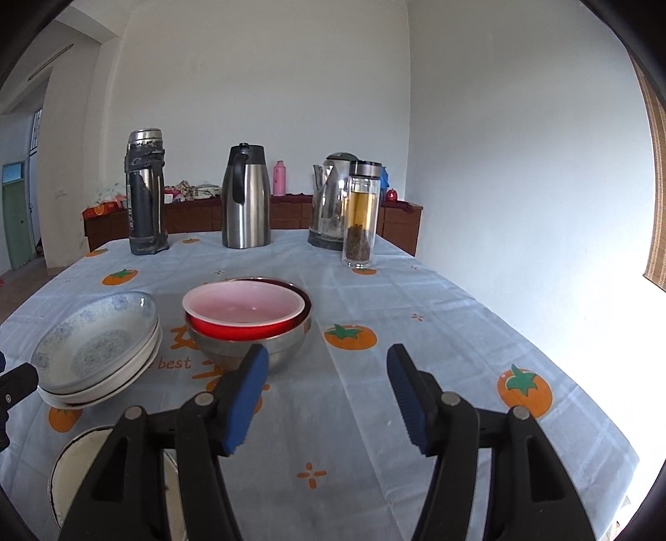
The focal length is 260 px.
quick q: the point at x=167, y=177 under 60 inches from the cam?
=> No.
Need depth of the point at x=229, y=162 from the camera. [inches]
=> Around 21.6 inches.
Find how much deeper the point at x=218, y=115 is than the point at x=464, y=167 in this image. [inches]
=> Around 13.0 inches.
